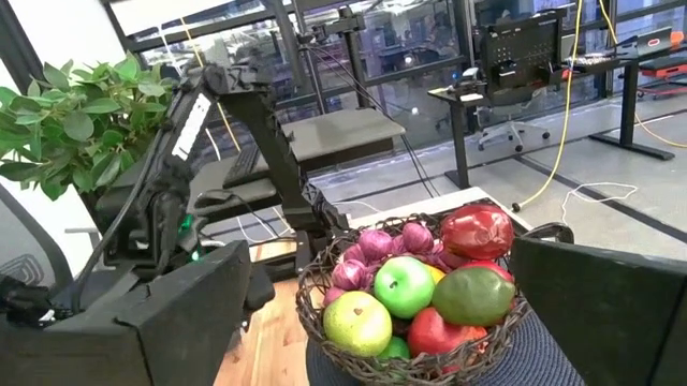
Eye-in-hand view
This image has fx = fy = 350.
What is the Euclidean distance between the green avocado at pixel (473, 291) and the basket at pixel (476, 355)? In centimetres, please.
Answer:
About 6.4 centimetres
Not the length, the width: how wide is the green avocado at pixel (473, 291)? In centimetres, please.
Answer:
About 7.8 centimetres
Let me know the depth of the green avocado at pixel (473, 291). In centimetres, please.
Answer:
About 35.2 centimetres
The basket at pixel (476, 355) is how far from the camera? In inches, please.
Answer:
About 13.6 inches
